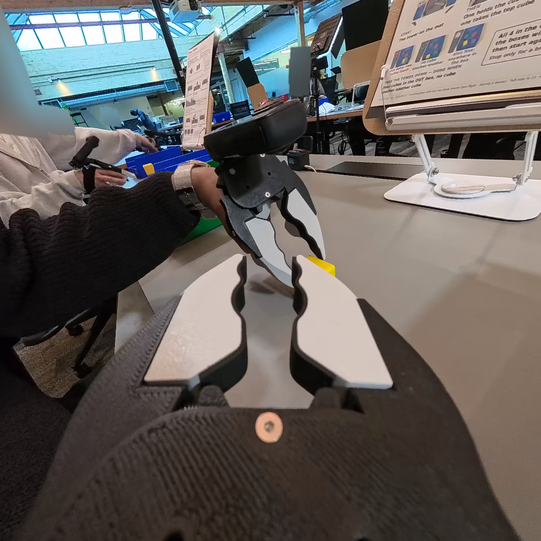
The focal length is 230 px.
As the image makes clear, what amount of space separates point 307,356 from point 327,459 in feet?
0.090

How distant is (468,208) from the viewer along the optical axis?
14.73 inches

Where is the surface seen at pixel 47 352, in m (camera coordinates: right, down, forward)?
(-1.307, 0.478, 1.329)

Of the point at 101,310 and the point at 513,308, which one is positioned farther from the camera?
the point at 101,310

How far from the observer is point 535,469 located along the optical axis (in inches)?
5.44

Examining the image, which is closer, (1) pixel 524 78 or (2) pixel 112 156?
(1) pixel 524 78

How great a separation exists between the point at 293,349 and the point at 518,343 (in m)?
0.245

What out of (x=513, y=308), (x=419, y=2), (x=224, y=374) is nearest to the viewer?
(x=224, y=374)

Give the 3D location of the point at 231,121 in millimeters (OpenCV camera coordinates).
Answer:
(-693, -2636, 4003)

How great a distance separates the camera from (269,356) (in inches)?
9.29

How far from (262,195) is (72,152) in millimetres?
1031

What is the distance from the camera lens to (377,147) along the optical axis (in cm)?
181.5

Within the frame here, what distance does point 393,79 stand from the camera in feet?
1.215

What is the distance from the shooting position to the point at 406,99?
35.5cm

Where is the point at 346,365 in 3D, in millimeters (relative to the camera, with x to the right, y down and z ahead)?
(23, 29, 68)

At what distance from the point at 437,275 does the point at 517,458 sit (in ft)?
0.595

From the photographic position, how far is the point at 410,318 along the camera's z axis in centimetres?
23.8

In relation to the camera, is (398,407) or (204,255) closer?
(398,407)

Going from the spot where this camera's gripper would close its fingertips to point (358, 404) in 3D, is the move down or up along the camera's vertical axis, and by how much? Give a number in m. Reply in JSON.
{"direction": "down", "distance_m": 0.042}

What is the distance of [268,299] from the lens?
0.994 ft

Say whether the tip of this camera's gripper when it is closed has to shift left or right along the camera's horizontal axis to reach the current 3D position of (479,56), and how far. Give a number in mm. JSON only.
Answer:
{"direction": "right", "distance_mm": 266}

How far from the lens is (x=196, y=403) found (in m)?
0.067

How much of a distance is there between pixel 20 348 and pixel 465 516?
7.054ft

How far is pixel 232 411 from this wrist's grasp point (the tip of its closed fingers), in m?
0.101

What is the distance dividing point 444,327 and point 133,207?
1.158 ft

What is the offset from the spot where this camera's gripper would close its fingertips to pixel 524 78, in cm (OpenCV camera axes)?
(29.3, -21.4, 11.6)

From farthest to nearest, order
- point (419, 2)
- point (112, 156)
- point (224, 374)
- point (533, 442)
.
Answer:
point (112, 156), point (419, 2), point (533, 442), point (224, 374)
